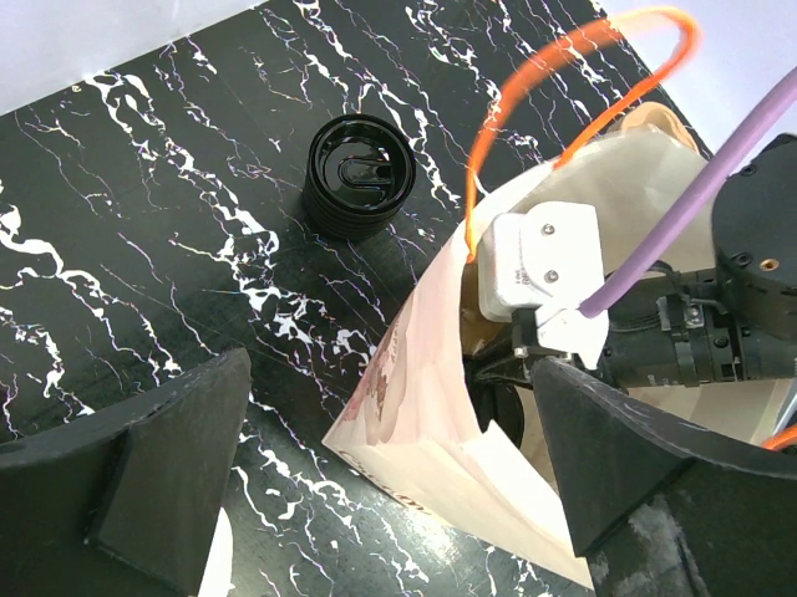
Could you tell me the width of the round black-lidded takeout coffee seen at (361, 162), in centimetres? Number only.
8.7

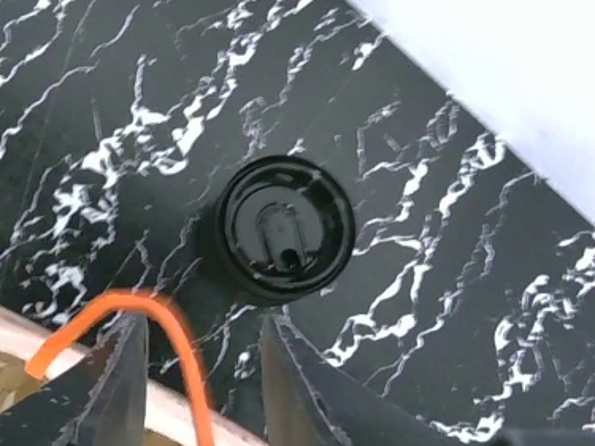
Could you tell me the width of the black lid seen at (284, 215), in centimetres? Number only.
8.7

